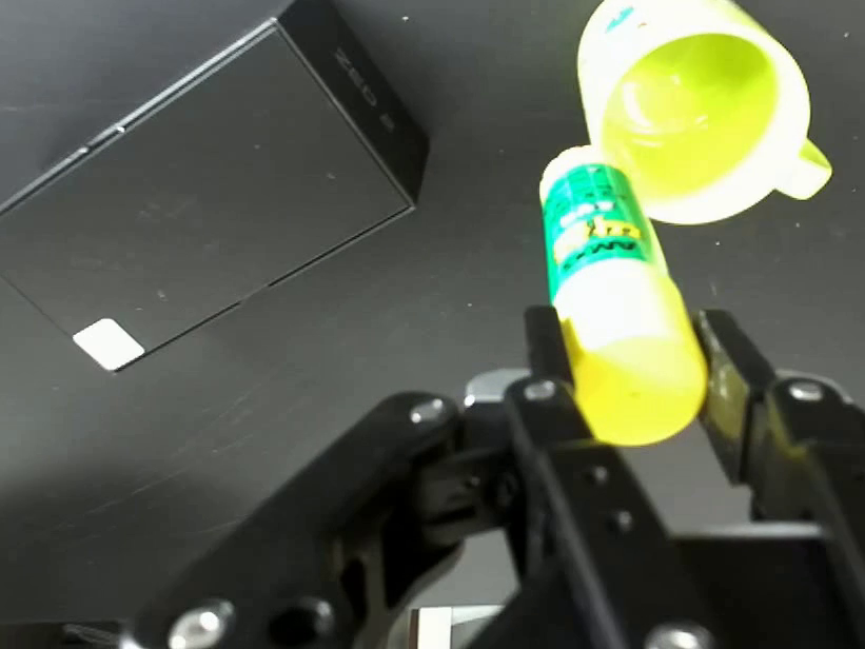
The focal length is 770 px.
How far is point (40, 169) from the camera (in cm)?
43.9
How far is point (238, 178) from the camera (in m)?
0.353
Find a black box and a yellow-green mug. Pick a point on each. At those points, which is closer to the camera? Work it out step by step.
Black box: at (204, 185), depth ≈ 35.5 cm
Yellow-green mug: at (694, 116), depth ≈ 39.1 cm
Compare the depths: 35.5 < 39.1
Answer: black box
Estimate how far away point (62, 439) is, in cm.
55.7
